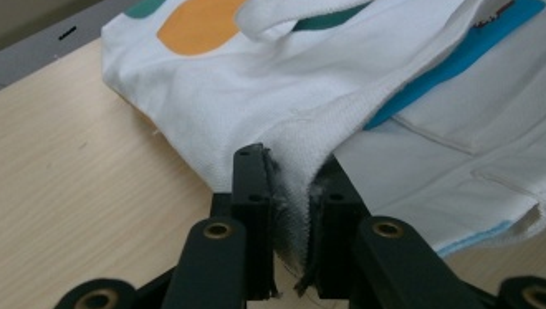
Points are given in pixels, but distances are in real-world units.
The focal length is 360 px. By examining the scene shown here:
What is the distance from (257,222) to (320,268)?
1.8cm

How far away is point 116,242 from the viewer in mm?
241

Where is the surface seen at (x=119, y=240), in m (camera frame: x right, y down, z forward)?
(-0.105, 0.059, 0.241)

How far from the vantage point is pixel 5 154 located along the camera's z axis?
12.96 inches

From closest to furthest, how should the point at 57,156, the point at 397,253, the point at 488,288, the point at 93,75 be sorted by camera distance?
the point at 397,253 → the point at 488,288 → the point at 57,156 → the point at 93,75

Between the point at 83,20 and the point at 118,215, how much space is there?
2.257m

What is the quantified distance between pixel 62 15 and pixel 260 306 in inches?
63.27

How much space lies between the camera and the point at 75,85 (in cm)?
39.5

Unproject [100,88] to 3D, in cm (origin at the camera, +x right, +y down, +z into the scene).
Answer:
(-19.0, -7.3, 38.2)

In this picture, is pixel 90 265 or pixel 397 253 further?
pixel 90 265

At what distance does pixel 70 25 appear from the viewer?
2.055 metres

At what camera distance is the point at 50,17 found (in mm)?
1369

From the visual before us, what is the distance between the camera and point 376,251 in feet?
0.218

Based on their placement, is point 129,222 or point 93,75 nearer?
point 129,222

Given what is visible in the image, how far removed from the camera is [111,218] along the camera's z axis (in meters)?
0.255

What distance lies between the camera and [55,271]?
0.232m

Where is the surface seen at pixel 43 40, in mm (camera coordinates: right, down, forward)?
(-1320, -657, 1967)

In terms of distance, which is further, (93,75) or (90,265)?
(93,75)

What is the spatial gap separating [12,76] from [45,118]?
1871 millimetres

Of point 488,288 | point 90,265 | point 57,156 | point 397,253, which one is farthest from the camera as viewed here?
point 57,156

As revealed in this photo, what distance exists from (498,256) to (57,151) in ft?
1.134

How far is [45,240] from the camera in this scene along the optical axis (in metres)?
0.251

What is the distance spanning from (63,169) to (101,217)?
78mm
